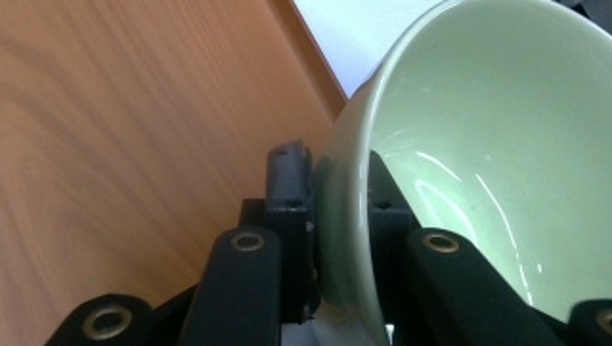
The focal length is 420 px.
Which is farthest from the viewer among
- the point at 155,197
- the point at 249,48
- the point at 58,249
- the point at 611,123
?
the point at 249,48

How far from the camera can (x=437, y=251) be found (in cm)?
7.0

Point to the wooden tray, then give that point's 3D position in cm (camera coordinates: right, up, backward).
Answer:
(46, 121), at (-9.7, 1.9, -14.8)

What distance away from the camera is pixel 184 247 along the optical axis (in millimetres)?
161

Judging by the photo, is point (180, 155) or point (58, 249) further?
point (180, 155)

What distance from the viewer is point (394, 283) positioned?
0.076 metres

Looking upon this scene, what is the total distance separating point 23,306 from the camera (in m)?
0.129

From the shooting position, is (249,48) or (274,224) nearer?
(274,224)

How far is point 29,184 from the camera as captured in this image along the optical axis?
0.139 meters

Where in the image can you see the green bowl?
(524, 178)

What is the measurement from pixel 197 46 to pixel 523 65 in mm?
136

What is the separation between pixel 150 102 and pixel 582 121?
5.98 inches

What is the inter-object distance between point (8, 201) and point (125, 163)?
0.134ft

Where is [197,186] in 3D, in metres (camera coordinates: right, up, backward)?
(-0.045, -0.006, -0.170)

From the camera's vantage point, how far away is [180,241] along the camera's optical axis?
16.0cm

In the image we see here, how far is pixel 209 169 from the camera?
175 mm

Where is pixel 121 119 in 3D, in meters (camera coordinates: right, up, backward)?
(-0.074, 0.022, -0.162)

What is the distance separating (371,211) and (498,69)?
0.069 meters

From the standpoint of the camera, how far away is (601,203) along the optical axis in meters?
0.126
